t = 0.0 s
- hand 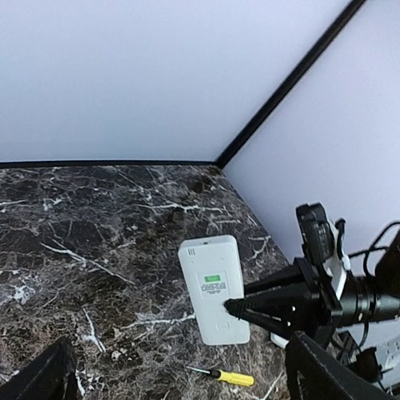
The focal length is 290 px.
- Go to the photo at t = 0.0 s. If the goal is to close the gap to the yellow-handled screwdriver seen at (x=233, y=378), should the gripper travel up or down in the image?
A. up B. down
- B
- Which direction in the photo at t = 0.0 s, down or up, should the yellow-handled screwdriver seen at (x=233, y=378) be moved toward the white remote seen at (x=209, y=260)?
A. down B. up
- B
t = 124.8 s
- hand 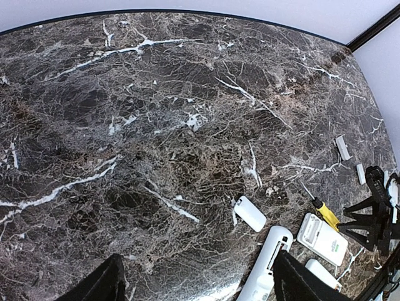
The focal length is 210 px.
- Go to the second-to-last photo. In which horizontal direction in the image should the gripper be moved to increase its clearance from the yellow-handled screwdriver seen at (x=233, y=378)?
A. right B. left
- B
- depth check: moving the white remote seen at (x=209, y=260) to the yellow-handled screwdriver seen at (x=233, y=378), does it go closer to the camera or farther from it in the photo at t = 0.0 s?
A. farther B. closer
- A
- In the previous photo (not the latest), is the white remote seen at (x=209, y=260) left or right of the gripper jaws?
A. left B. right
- B
